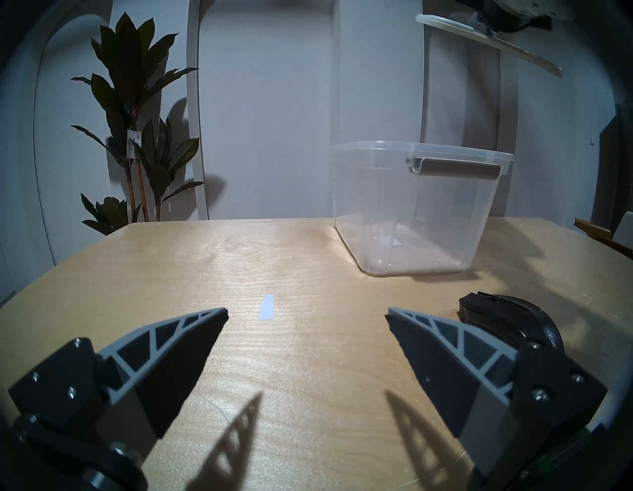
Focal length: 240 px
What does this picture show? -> A gripper with two fingers is held over a light wooden table with a clear plastic container and a black object on it, and a leafy plant stands behind.
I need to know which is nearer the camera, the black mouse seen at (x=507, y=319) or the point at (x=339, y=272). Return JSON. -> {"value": "black mouse seen at (x=507, y=319)"}
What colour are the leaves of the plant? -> The leaves are dark green.
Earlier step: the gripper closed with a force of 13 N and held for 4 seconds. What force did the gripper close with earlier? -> 13 N
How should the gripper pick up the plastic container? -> Grip it by its rim.
